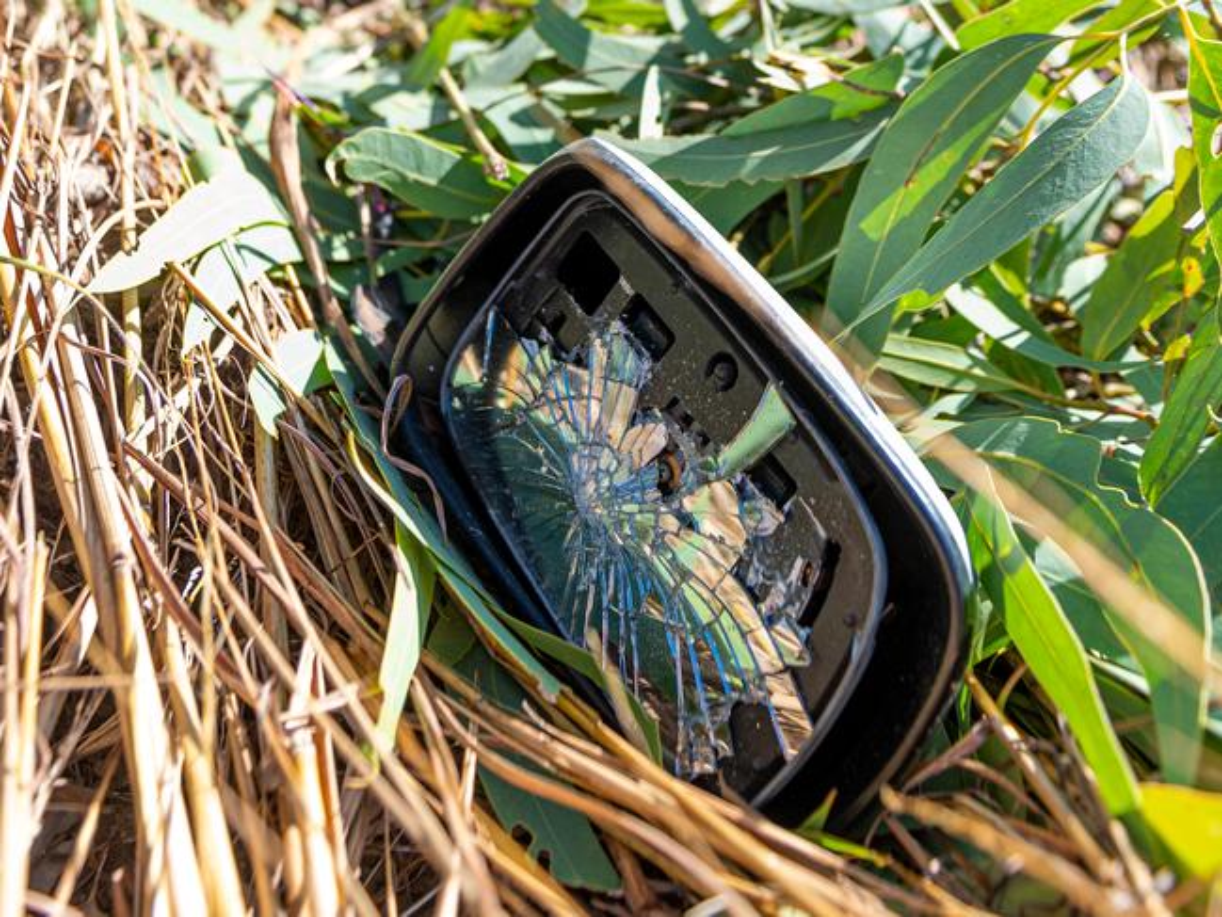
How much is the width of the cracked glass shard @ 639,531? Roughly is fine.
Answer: Around 98mm across.
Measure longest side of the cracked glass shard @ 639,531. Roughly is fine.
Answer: Roughly 173mm.
